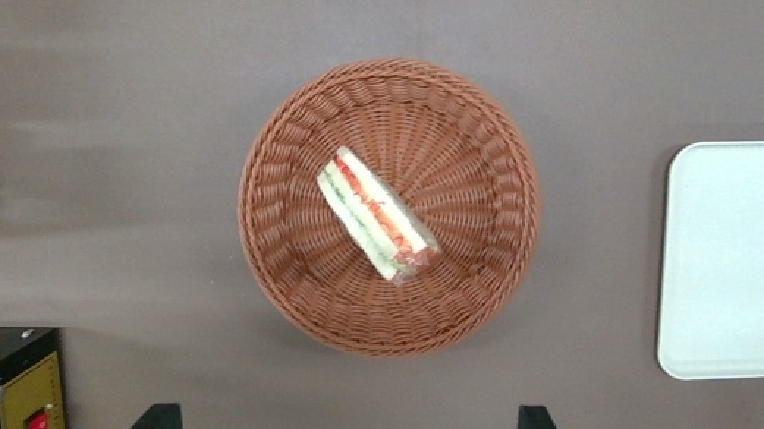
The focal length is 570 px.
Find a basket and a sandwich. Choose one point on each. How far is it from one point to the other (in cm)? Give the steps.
Basket: at (292, 258), depth ≈ 59.6 cm
Sandwich: at (377, 218), depth ≈ 50.2 cm
Offset across the image ≈ 10.0 cm
Depth offset = 59.6 - 50.2 = 9.4 cm
Straight-line distance = √(offset across the image² + depth offset²) = √(10.0² + 9.4²) = 13.7 cm
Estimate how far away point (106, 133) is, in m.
0.589
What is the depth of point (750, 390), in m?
0.651
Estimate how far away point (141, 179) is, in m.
0.597
